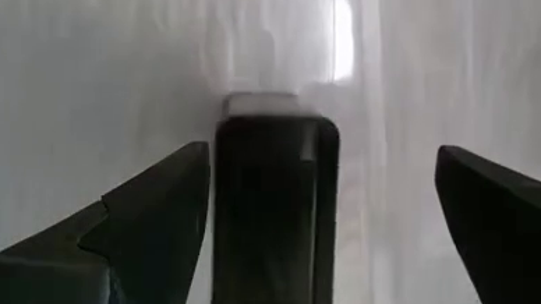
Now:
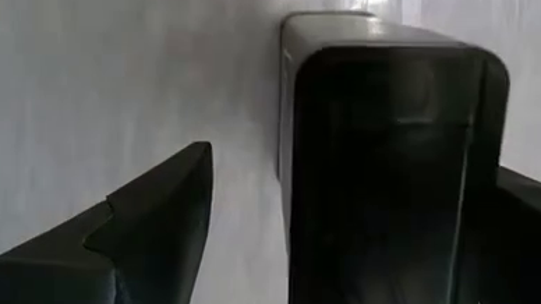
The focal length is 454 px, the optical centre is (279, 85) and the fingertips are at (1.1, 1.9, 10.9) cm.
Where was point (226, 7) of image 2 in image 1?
[186, 89]
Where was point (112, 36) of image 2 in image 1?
[98, 113]
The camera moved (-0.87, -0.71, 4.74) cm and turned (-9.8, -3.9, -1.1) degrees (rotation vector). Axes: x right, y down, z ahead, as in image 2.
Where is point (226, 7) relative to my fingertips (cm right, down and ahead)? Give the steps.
Match in image 1: (186, 89)
Lens distortion: small
Corrected for the turn = (186, 89) rotated by (9.8, 3.9, 1.1) degrees = (218, 10)
Disparity in x = 218 - 226 = -8 px, too small to triangulate
Estimated depth ≈ 13.7 cm
Right of the camera = (x - centre x) * depth / focal length = (226 - 279) * 13.7 / 454 = -1.6 cm
Down from the camera = (y - centre y) * depth / focal length = (7 - 85) * 13.7 / 454 = -2.4 cm
Offset = (right, down, depth) - fingertips = (-1.6, -2.4, 13.7) - (1.1, 1.9, 10.9) = (-2.7, -4.3, 2.8) cm
If I closed now, would that point be between the fingertips? no
